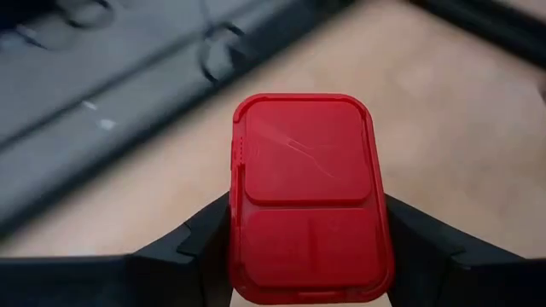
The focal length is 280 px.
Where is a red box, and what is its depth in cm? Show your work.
Position in the image: (308, 196)
Endpoints: (229, 199), (385, 199)
Size in the image = 385 − 229 = 156 px
Physical size ≈ 4.8 cm
Distance from the camera = focal length × physical size / size in the image = 280 × 4.8 / 156 = 8.6 cm
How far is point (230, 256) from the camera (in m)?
0.079
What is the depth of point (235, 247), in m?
0.079
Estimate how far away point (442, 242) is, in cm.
6.4
